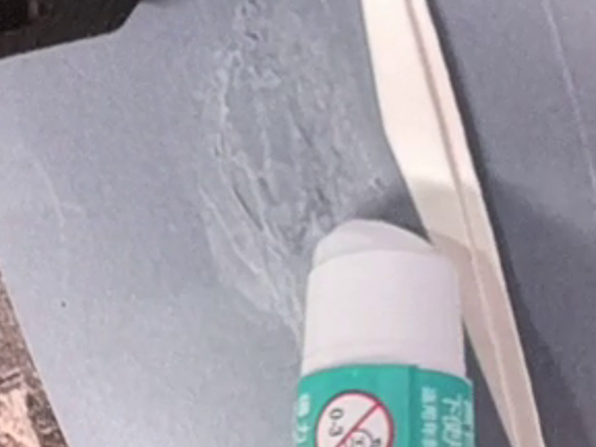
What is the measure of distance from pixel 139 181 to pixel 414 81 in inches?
1.95

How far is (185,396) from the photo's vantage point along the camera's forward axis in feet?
0.41

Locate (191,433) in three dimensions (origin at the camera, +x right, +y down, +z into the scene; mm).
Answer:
(-20, 39, 127)

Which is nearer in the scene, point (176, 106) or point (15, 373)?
point (176, 106)

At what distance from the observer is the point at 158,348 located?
12.5 centimetres

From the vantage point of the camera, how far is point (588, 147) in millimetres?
97

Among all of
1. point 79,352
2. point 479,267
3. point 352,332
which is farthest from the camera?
point 79,352

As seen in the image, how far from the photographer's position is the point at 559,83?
0.10 meters

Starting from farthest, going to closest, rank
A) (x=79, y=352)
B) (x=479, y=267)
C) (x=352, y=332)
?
(x=79, y=352), (x=479, y=267), (x=352, y=332)

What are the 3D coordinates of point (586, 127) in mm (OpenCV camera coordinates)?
(42, -14, 96)

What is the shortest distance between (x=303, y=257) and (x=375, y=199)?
15 millimetres

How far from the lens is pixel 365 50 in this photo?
10.3 centimetres

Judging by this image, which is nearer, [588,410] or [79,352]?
[588,410]

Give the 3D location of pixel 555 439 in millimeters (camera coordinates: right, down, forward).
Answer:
(42, 36, 108)

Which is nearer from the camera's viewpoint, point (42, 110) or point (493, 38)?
point (493, 38)

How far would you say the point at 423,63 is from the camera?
0.10 metres

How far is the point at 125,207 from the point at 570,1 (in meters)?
0.08

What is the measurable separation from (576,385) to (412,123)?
4.9 cm

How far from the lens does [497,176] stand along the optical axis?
0.10m

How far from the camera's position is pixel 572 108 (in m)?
0.10

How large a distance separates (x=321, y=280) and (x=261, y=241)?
25mm

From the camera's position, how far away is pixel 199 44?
111 millimetres
